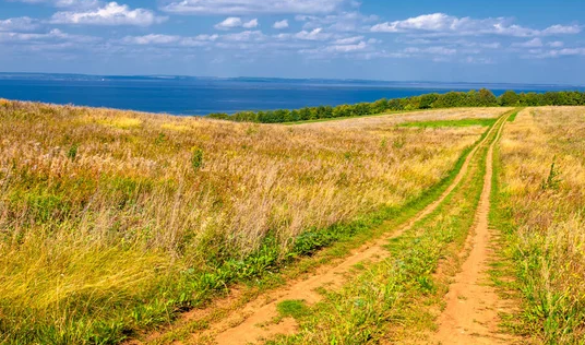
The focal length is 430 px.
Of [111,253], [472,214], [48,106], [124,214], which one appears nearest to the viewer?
[111,253]

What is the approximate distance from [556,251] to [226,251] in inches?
216

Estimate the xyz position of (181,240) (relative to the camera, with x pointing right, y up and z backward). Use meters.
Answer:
(-1.79, -1.10, -6.94)

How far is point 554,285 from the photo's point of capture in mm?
6006

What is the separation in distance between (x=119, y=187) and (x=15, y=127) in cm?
845

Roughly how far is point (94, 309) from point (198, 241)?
204 cm

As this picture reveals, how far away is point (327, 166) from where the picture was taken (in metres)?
16.1

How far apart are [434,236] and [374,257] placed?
84.8 inches

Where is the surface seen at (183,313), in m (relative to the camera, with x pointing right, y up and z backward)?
(-1.36, -1.77, -5.38)

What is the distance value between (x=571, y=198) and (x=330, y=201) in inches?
269

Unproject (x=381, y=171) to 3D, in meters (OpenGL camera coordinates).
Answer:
(3.35, 0.02, -16.25)

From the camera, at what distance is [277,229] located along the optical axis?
26.9ft

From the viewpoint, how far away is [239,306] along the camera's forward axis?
225 inches

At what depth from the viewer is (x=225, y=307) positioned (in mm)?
5653

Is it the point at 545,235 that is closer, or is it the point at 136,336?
the point at 136,336

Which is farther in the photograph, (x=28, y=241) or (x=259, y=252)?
(x=259, y=252)

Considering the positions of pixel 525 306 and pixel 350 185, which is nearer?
pixel 525 306

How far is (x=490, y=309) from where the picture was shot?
20.1 feet

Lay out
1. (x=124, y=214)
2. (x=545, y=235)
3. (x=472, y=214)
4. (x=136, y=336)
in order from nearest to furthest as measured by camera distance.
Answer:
(x=136, y=336)
(x=124, y=214)
(x=545, y=235)
(x=472, y=214)

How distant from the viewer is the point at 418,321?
5.59 meters

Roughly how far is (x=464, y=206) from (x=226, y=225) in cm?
917

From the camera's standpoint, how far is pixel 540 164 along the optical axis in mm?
19786

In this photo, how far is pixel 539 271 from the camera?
6881 millimetres
